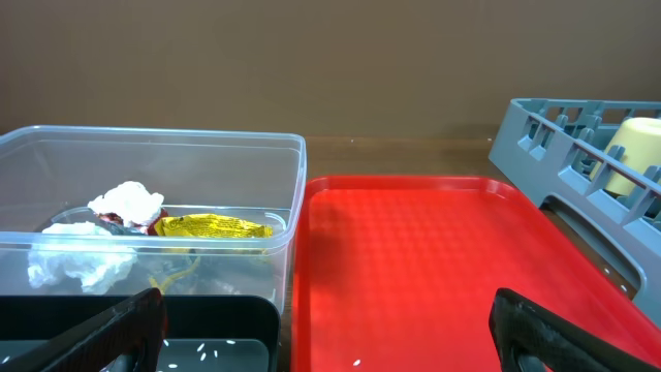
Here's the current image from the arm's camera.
lens-to-pixel x=479, y=34 distance: 54.5 centimetres.
camera-to-pixel x=366, y=317 distance: 28.8 centimetres.
distant one of pixel x=359, y=262, pixel x=316, y=158: Pixel x=316, y=158.
